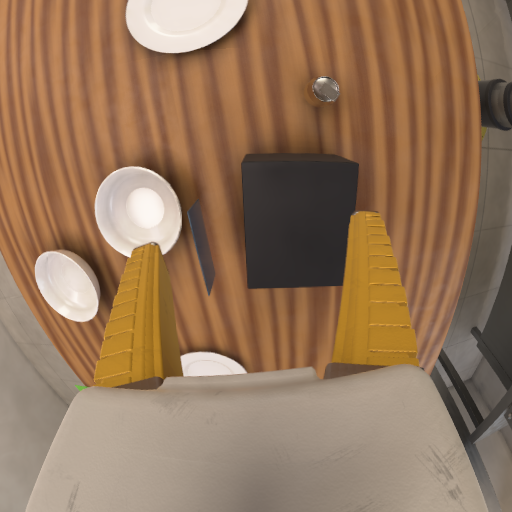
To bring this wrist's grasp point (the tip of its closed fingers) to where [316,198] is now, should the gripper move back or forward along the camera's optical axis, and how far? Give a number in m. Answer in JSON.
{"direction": "forward", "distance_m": 0.116}

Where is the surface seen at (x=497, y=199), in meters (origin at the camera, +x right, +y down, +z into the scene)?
(1.446, -0.338, 1.095)

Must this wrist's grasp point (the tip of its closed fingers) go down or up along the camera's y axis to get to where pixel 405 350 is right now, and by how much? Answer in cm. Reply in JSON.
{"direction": "down", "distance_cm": 3.1}

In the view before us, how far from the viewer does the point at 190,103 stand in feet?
1.056

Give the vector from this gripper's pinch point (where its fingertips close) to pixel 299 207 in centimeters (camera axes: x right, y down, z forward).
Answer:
(4.9, -4.7, 12.1)

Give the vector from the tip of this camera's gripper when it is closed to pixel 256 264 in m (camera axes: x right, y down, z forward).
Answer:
(0.001, 0.017, 0.155)

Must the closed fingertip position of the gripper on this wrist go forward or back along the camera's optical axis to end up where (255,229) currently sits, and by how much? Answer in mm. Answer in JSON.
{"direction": "forward", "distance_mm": 134}

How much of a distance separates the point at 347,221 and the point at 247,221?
4.59 inches

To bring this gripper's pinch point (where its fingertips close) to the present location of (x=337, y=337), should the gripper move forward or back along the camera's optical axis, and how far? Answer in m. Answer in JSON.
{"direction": "back", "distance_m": 0.097}

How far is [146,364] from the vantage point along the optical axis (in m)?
0.071

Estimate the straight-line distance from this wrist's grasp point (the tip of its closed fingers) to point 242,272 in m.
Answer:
0.280

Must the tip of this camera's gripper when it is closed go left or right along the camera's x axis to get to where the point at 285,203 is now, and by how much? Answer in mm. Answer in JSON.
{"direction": "right", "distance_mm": 33}

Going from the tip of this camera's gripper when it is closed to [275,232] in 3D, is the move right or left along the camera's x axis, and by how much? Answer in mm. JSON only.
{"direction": "right", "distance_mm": 23}

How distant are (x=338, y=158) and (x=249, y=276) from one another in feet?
0.604

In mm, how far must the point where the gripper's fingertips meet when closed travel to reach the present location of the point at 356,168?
174

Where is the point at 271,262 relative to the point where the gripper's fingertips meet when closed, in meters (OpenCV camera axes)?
(0.019, 0.015, 0.154)

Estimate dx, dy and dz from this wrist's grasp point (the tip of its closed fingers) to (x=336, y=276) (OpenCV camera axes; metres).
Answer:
(0.104, 0.033, 0.162)

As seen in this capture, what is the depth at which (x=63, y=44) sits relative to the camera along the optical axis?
0.834 ft

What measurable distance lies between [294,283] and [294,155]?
0.165 metres

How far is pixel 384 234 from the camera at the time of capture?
0.118 m
